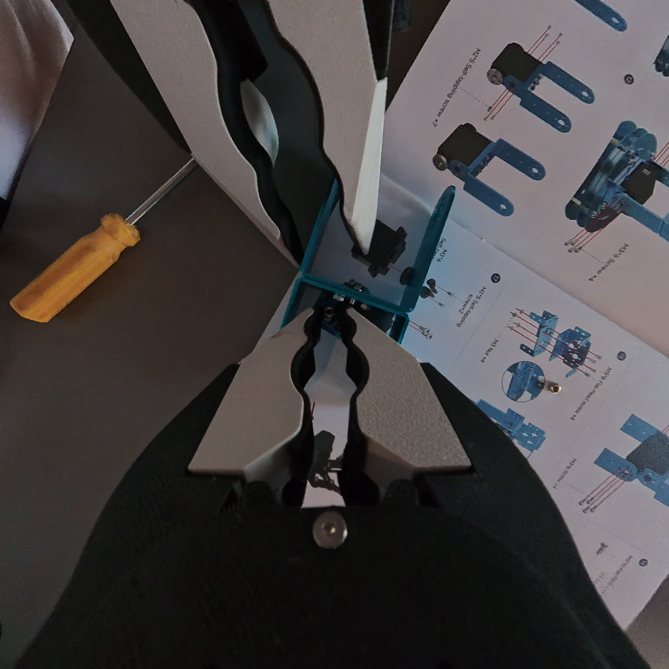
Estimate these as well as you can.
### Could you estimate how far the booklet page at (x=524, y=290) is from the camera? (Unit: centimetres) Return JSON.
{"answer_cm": 15.5}

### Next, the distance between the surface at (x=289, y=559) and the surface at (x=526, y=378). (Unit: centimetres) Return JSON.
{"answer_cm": 16.4}

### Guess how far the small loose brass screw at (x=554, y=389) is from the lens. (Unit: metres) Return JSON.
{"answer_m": 0.161}

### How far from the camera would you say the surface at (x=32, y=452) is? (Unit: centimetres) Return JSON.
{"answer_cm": 15.9}

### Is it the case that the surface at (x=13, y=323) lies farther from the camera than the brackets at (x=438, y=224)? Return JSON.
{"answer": true}

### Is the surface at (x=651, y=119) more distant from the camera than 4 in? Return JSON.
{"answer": true}

